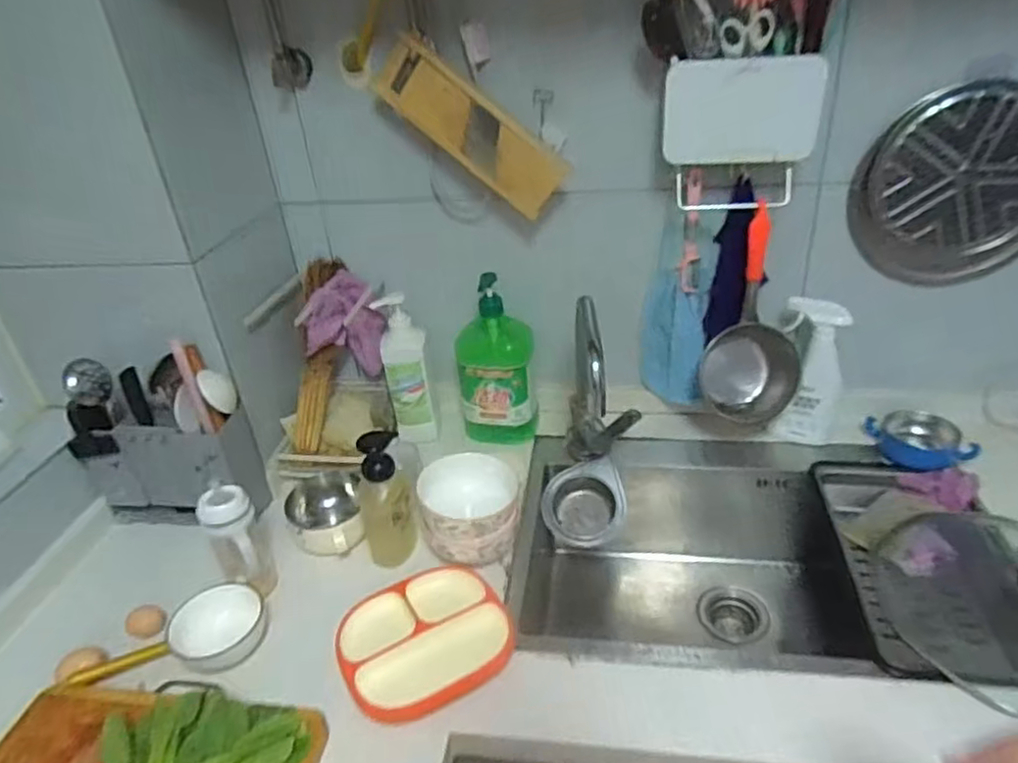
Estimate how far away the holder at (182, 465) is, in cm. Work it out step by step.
Opposite edges: (88, 479), (262, 458)
True span ≈ 27.8 cm
Span in pixels = √((262 - 88)² + (479 - 458)²) = 175 px
Focal length ≈ 670 px
Distance from the camera = focal length · true span / span in pixels = 670 · 27.8 / 175 = 106.4 cm
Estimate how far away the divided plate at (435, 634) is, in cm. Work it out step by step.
Opposite edges: (344, 683), (504, 604)
True span ≈ 22.1 cm
Span in pixels = √((504 - 344)² + (683 - 604)²) = 178 px
Distance from the camera = focal length · true span / span in pixels = 670 · 22.1 / 178 = 83.2 cm
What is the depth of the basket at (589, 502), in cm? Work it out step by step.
Opposite edges: (583, 461), (583, 549)
True span ≈ 14.7 cm
Span in pixels = 549 - 461 = 88 px
Distance from the camera = focal length · true span / span in pixels = 670 · 14.7 / 88 = 111.9 cm
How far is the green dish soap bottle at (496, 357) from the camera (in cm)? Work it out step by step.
Opposite edges: (489, 271), (499, 444)
True span ≈ 29.7 cm
Span in pixels = √((499 - 489)² + (444 - 271)²) = 173 px
Distance from the camera = focal length · true span / span in pixels = 670 · 29.7 / 173 = 115.0 cm
